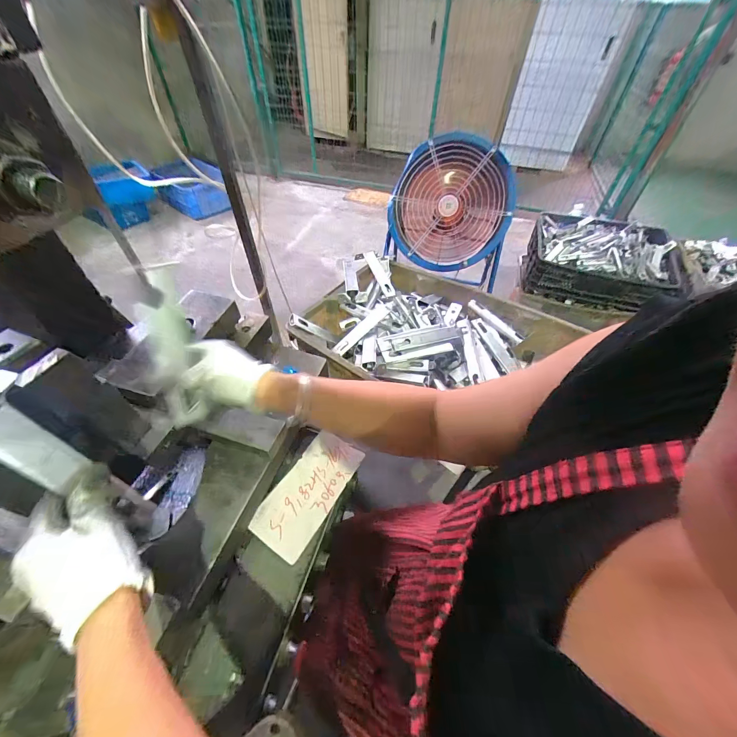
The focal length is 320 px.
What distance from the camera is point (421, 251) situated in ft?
4.181

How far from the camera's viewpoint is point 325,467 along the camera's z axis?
0.560m

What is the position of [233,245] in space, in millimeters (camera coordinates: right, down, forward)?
(-980, -892, 2329)

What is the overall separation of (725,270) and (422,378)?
161.7 centimetres

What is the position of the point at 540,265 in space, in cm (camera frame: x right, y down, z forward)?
(77.9, -46.4, 144.7)

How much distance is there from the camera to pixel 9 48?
0.171 meters

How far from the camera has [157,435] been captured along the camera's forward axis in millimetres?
419

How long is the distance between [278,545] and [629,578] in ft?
1.494

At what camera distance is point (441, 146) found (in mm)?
1124

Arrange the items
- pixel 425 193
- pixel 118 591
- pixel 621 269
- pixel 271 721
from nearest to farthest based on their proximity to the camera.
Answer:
1. pixel 118 591
2. pixel 271 721
3. pixel 425 193
4. pixel 621 269

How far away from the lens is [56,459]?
0.265m

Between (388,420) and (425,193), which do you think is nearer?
(388,420)

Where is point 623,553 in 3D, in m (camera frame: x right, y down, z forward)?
(0.113, 0.082, 0.142)

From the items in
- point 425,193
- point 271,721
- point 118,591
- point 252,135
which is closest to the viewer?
point 118,591

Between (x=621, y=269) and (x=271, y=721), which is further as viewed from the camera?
(x=621, y=269)

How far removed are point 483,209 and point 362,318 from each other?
30.97 inches

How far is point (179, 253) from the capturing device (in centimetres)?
217.3

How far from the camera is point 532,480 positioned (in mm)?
201

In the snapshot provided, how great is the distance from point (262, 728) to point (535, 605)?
32.6 cm

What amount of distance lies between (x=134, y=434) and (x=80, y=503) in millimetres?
156

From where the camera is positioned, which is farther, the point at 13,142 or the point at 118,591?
the point at 118,591

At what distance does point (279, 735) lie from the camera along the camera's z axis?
305 millimetres

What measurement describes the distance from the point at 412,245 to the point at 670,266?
113.7 cm
